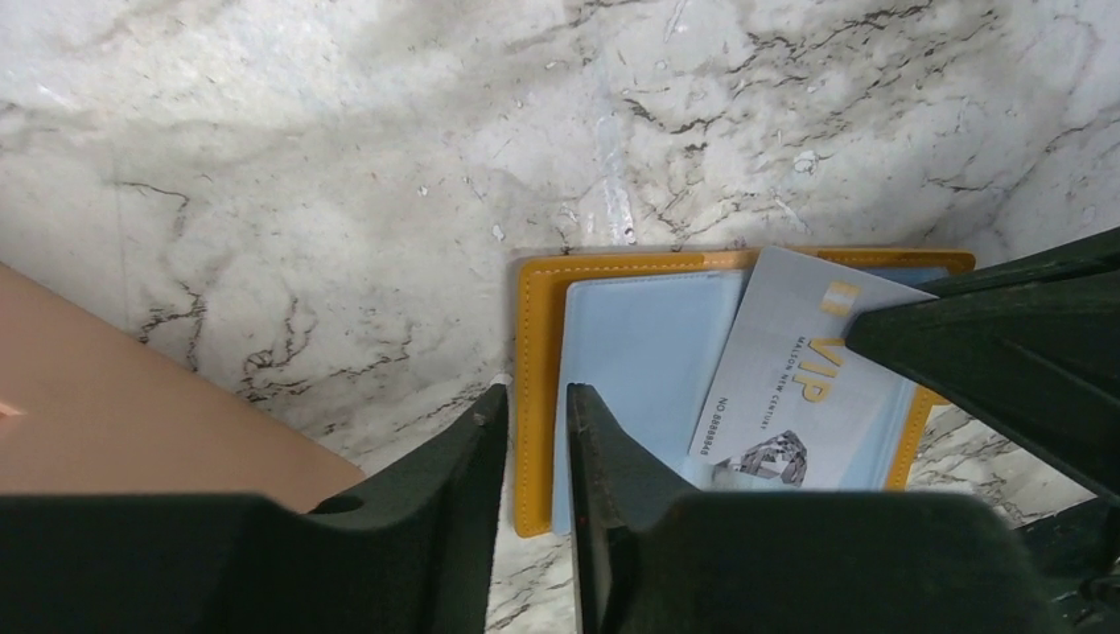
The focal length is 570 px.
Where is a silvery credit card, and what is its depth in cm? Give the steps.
Location: (799, 392)
Edges: (725, 345), (882, 404)
Apparent size = sqrt((882 - 725)**2 + (404 - 345)**2) = 168 px
Physical size ~ 5.5 cm
Distance from the camera = focal length * physical size / apparent size = 570 * 5.5 / 168 = 18.7 cm
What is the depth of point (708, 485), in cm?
21.9
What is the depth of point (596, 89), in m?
0.156
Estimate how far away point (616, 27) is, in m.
0.151
